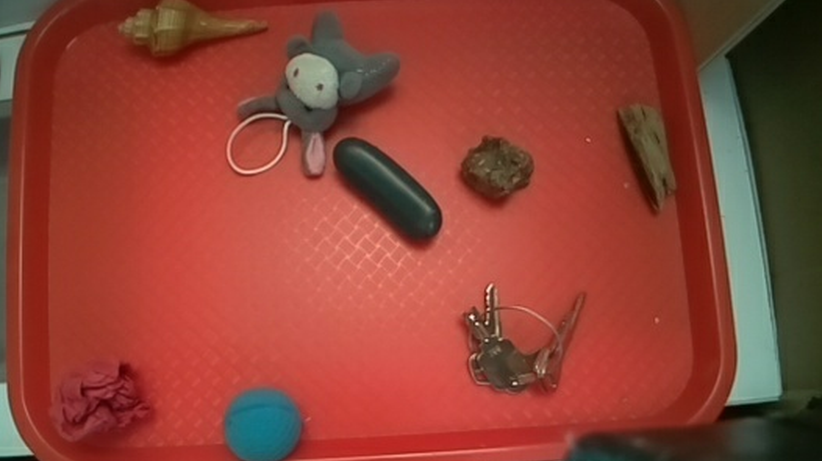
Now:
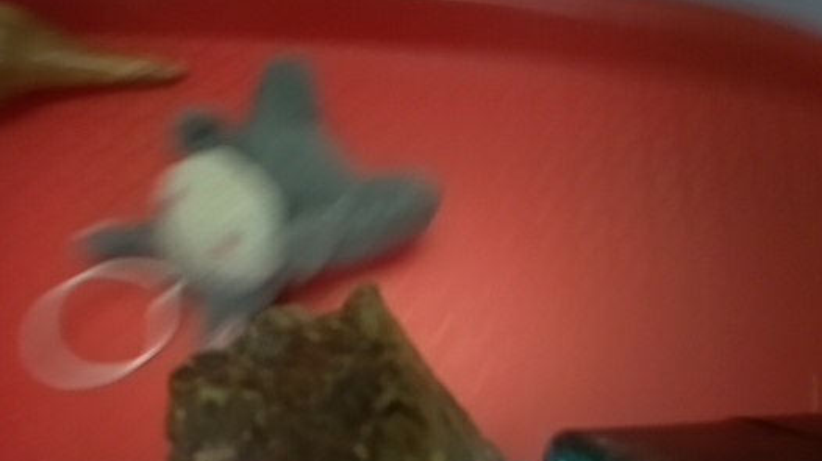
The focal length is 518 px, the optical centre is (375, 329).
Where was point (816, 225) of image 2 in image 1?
[616, 69]
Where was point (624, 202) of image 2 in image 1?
[513, 71]
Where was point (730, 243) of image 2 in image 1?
[569, 83]
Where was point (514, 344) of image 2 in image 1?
[468, 143]
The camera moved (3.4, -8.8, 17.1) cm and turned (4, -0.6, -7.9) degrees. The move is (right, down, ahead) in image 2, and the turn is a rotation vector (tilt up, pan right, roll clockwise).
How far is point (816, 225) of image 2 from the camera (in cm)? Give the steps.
Match in image 1: (616, 69)
Lens distortion: too large to triangulate
Estimated depth ≈ 15.7 cm
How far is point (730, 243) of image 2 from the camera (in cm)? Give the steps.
Match in image 1: (569, 83)
Lens distortion: too large to triangulate
Estimated depth ≈ 15.7 cm
